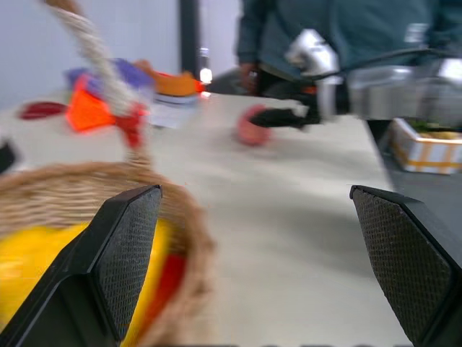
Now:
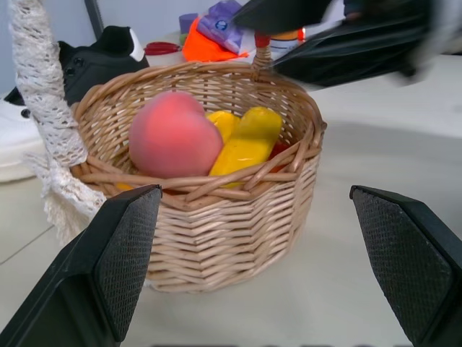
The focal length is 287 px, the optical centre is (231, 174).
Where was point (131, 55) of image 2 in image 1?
out of view
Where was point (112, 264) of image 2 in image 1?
on the gripper
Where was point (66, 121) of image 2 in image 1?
out of view
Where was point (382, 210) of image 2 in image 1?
on the gripper
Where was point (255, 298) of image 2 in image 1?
out of view
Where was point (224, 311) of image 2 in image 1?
out of view
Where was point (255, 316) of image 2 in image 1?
out of view
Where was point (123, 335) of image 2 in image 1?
on the gripper
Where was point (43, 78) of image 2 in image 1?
out of view
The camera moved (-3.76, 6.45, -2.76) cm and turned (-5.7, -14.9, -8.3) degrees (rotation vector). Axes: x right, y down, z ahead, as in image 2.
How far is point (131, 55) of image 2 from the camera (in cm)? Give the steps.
Same point in image 1: out of view, so can't triangulate
Estimated depth ≈ 39.5 cm
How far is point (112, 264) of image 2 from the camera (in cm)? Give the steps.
Same point in image 1: it moves with the camera, so can't triangulate
Estimated depth ≈ 6.5 cm
